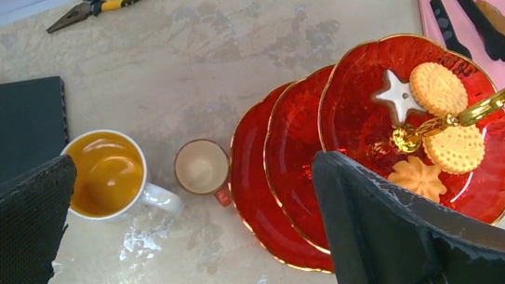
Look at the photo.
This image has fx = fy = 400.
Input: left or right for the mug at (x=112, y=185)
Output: Left
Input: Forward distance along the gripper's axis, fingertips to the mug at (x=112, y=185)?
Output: Approx. 5.8 inches
